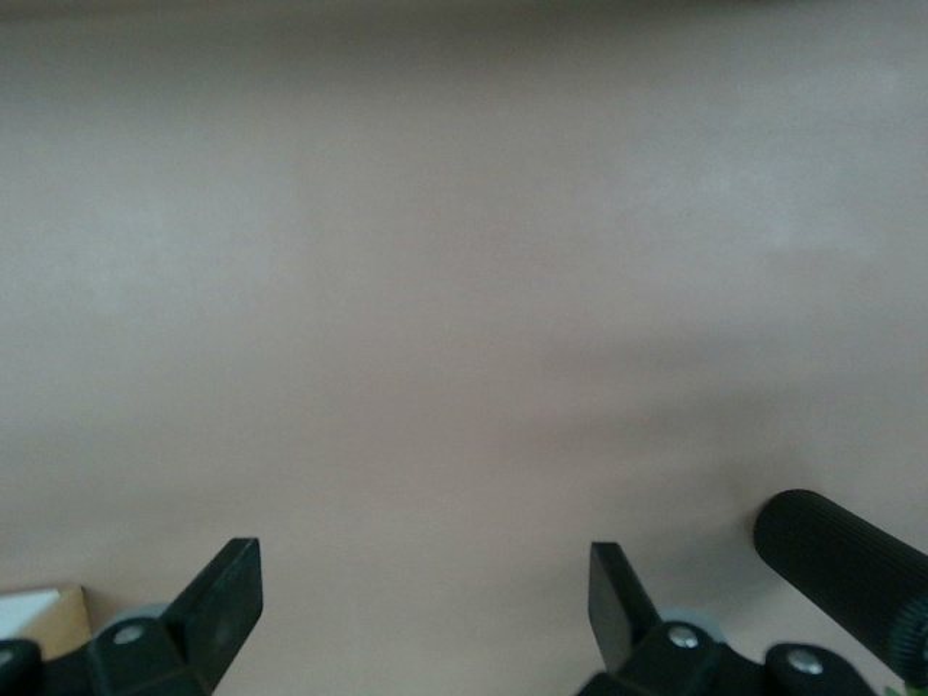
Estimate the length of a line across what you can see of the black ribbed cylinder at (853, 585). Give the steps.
True size ≈ 8.7 cm
Edge pixels: (829, 614), (894, 538)
Size in the image = √((894 − 829)² + (614 − 538)²) = 100 px
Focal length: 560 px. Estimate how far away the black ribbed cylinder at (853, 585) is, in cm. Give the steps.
Distance from the camera = focal length × true size ÷ size in the image = 560 × 8.7 ÷ 100 = 48.7 cm
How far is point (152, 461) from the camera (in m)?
0.555
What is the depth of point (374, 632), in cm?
59.5
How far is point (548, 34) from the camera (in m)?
0.534
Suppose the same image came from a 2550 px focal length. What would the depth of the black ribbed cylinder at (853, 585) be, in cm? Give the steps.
Distance from the camera = focal length × true size ÷ size in the image = 2550 × 8.7 ÷ 100 = 221.8 cm
